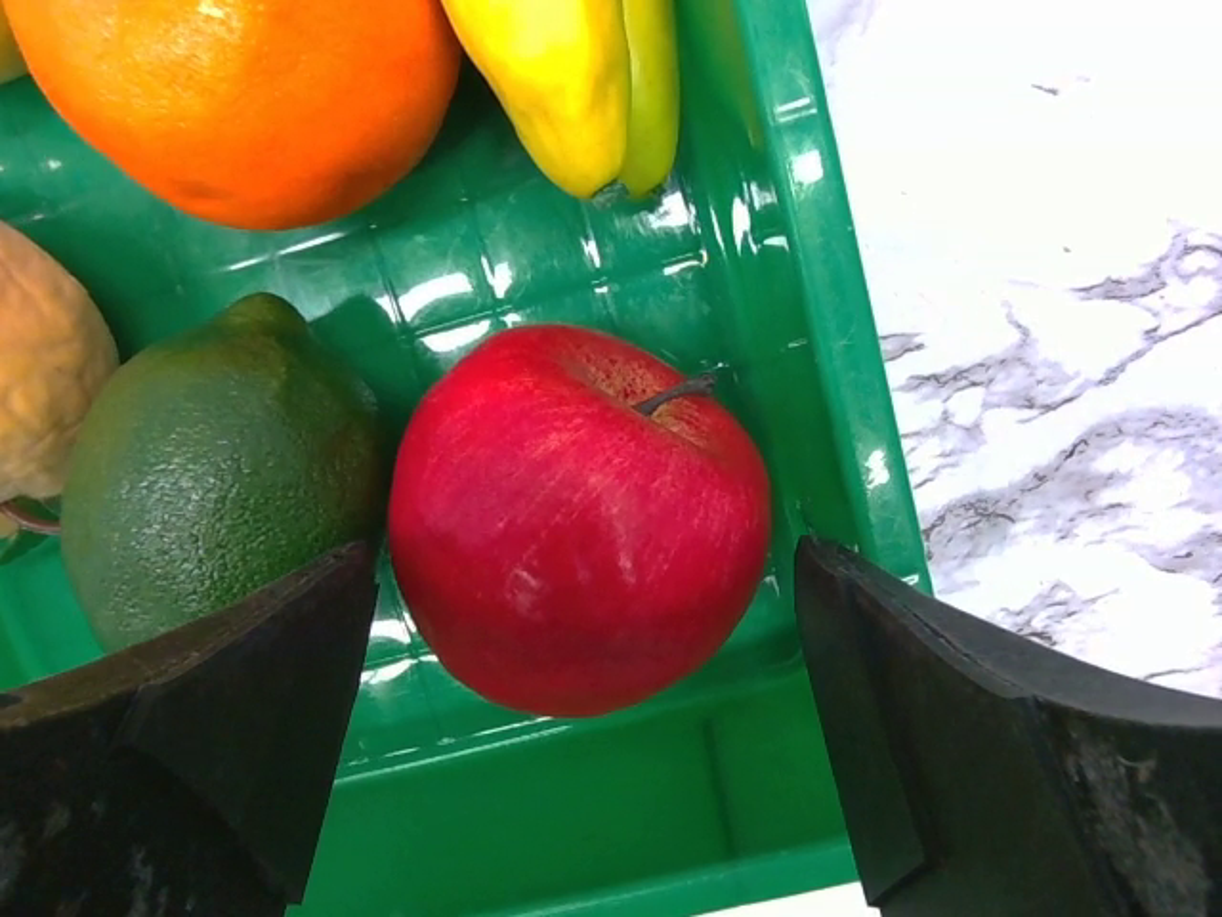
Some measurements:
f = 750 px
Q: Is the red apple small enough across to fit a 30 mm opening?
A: nope
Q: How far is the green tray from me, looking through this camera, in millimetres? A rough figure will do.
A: 174
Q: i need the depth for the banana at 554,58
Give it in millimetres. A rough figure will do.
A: 125
